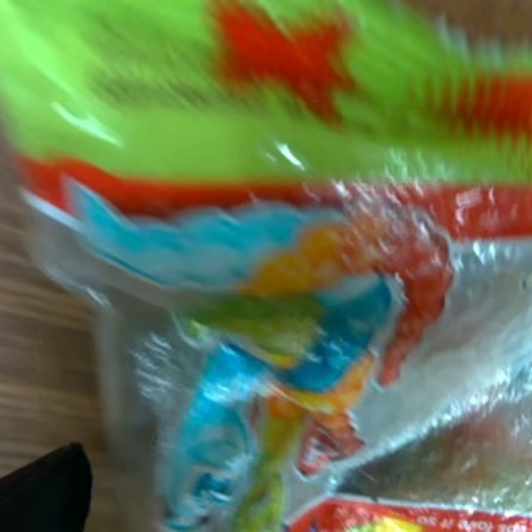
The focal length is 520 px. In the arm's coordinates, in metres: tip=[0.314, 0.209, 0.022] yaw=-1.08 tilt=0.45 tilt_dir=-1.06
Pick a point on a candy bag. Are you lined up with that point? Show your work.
Candy bag: at (371, 217)
Where the gripper would land: (275, 378)
Error right in the picture ~ 0.015 m
Error up in the picture ~ 0.043 m
Picture right, in the arm's axes = (cos(yaw), sin(yaw)) = (cos(-1.08), sin(-1.08)) = (0.471, -0.882)
Picture up, in the arm's axes = (-sin(yaw), cos(yaw)) = (0.882, 0.471)
Move = error right * picture right + error up * picture up = 0.015 * (0.471, -0.882) + 0.043 * (0.882, 0.471) = (0.045, 0.007) m
Target = tip + move = (0.314, 0.209) + (0.045, 0.007) = (0.359, 0.216) m
Distance to move = sqrt(0.045**2 + 0.007**2) = 0.046 m
Lined up (within 0.02 m)? 0.046 >= 0.02, so no
